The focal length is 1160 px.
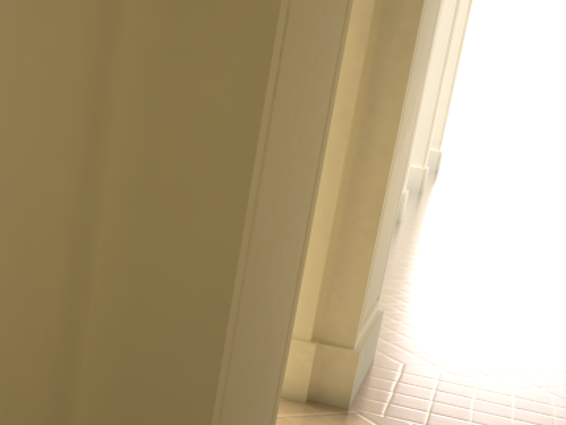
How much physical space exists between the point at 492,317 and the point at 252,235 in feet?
28.0

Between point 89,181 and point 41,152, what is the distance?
0.41 m

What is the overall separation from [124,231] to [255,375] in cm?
94

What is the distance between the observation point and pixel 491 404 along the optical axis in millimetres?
8858

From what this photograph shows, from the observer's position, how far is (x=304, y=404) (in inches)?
318

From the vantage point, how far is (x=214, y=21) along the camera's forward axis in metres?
3.47

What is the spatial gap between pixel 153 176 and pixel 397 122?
14.8 feet

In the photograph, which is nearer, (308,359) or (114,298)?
(114,298)

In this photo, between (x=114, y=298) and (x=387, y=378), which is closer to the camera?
(x=114, y=298)

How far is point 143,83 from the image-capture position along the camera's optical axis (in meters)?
3.53

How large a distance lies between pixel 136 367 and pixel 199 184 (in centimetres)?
63

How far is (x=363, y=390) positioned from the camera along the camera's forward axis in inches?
341

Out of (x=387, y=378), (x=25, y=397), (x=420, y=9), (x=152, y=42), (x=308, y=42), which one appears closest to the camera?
(x=25, y=397)

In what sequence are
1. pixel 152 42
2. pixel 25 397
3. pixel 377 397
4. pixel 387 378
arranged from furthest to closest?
pixel 387 378 → pixel 377 397 → pixel 152 42 → pixel 25 397

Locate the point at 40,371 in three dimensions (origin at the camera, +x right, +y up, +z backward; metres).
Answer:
(-0.71, -0.46, -3.30)

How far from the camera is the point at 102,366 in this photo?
3674 millimetres

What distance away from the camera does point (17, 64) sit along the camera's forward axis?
279 cm

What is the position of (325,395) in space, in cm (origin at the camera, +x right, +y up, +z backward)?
(30, -130, -817)

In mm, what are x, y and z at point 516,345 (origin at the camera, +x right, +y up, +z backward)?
(2153, -1240, -10876)

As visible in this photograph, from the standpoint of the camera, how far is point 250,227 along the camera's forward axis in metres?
3.62

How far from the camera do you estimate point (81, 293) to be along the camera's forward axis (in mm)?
3537

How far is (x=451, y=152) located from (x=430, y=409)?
2161cm

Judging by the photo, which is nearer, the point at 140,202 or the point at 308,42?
the point at 140,202
